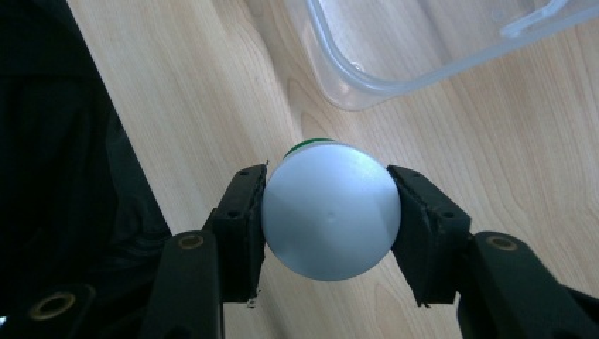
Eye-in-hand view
camera depth of the white round-capped bottle:
8.4 cm.
width (the white round-capped bottle):
3.9 cm.
